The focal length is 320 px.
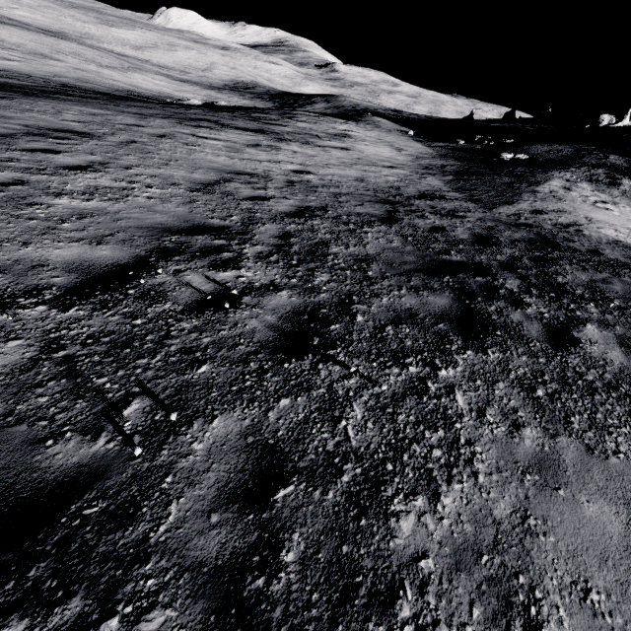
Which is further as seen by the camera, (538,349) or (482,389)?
(538,349)

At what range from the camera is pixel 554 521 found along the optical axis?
1.94 metres

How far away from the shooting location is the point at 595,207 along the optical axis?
1340 centimetres

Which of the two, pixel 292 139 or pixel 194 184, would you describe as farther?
pixel 292 139

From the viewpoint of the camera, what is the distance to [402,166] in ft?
48.4

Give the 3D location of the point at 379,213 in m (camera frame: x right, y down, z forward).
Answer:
(1.53, -2.46, 7.59)

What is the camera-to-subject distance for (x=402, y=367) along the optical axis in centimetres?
296

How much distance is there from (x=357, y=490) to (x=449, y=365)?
1.68 metres

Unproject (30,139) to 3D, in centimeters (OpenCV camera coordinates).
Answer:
(-585, -361, 647)

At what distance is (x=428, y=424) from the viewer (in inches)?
95.5

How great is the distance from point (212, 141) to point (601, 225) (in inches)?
536

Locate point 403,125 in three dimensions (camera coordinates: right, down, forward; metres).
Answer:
(11.70, -25.17, 41.84)

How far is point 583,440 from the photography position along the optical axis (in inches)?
99.5

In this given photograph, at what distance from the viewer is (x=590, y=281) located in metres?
5.84

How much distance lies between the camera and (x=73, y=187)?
5.07 m

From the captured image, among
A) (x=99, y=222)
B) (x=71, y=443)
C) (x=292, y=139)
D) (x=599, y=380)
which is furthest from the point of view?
(x=292, y=139)

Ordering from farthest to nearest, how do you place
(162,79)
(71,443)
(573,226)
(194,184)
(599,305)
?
(162,79) > (573,226) > (194,184) > (599,305) > (71,443)

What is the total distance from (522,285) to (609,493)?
3717mm

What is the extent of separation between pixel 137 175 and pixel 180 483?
21.1 ft

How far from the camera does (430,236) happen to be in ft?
22.2

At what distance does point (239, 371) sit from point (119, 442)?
0.93 metres

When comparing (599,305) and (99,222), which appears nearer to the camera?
(99,222)

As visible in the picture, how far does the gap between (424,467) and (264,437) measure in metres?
1.09
